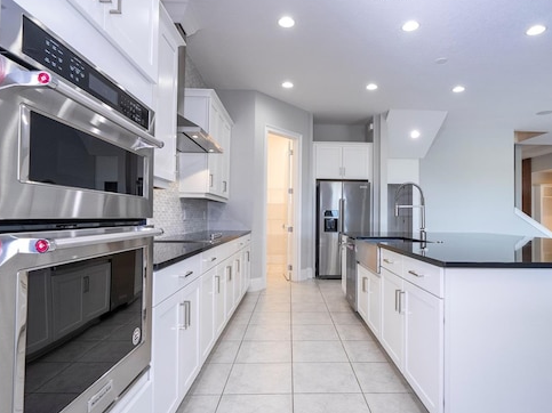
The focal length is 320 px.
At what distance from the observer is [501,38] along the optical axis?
10.1 ft

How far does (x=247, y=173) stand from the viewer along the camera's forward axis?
15.2ft

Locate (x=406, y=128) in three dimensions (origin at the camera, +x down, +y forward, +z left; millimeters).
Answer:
(-1367, 5501, -2285)

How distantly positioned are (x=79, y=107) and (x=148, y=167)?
0.42m

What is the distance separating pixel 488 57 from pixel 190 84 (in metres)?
3.37

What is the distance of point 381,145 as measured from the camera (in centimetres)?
554

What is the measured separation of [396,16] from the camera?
2.79 meters

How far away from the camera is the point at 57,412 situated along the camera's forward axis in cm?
76

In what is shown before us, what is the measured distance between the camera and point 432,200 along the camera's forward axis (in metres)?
6.42

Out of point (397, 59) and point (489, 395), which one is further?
point (397, 59)

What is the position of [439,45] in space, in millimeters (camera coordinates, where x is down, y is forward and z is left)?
(-1678, 3254, -1701)

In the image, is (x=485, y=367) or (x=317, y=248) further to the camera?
(x=317, y=248)

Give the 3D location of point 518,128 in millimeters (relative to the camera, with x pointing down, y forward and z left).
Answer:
(-1563, 6158, -4843)

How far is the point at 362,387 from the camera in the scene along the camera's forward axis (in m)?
1.98

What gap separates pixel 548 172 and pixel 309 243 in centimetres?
916

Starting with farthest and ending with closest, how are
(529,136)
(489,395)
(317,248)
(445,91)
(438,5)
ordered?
1. (529,136)
2. (317,248)
3. (445,91)
4. (438,5)
5. (489,395)

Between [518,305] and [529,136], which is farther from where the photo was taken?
[529,136]

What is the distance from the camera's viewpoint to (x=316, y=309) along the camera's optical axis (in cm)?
365

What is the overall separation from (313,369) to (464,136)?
604 cm

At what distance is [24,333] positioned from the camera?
654 mm

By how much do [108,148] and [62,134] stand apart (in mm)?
172

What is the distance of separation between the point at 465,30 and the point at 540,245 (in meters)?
2.14

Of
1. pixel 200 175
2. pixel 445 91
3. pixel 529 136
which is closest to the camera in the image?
pixel 200 175
